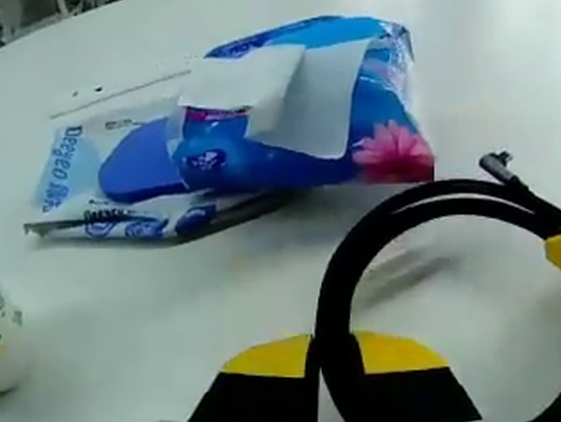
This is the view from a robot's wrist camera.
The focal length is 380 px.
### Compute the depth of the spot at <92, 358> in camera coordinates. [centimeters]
~17.0 cm.

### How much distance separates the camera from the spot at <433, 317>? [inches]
~6.5 in.

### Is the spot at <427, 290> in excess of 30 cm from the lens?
No.

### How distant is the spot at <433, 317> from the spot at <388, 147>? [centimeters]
~8.4 cm.

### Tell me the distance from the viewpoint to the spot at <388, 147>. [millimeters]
~172 mm.

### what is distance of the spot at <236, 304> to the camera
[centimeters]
~18.6 cm.

